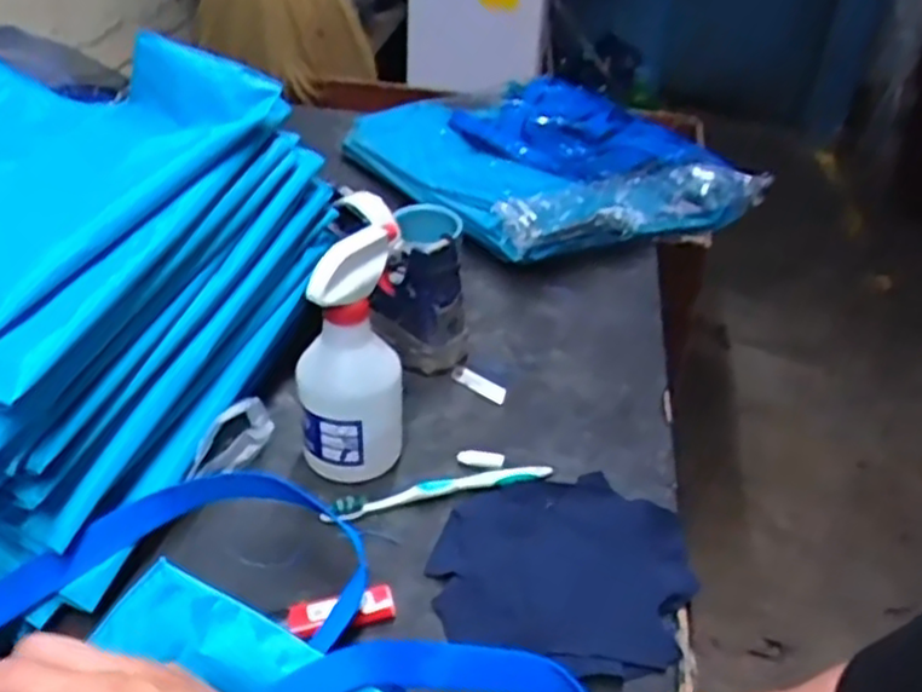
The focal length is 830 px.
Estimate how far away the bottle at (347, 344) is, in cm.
62.3
